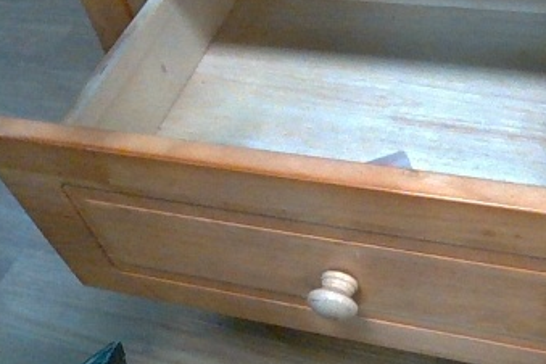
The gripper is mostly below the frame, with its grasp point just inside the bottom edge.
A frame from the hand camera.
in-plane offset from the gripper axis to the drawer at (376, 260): 1 inch to the right, 4 inches down
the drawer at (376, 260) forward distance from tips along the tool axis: 7 inches
